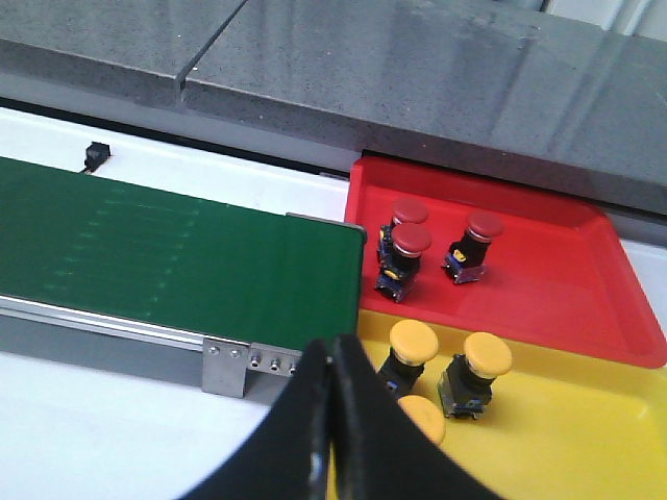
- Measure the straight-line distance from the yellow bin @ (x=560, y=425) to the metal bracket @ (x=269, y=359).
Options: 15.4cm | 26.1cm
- 26.1cm
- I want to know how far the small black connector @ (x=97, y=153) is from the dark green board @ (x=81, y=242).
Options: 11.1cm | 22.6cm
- 22.6cm
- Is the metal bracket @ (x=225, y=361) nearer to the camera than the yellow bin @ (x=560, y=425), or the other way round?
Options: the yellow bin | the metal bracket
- the metal bracket
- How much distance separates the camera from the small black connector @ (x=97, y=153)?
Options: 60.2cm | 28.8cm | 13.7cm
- 60.2cm
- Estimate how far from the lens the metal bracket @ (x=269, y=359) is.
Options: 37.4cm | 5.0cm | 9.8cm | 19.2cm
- 37.4cm
